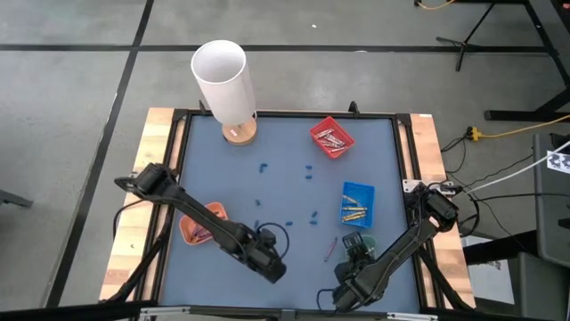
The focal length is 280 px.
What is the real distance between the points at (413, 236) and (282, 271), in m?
0.37
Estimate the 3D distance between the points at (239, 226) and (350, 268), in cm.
33.9
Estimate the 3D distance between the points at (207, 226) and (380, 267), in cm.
41.3
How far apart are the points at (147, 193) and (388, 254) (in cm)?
57.8
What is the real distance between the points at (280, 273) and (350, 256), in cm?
22.0
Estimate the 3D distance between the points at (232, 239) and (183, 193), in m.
0.16
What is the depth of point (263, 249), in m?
0.73
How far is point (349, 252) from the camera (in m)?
0.83
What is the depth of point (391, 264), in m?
0.64
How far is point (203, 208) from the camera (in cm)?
67.4
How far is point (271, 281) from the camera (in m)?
0.79
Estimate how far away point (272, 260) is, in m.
0.71
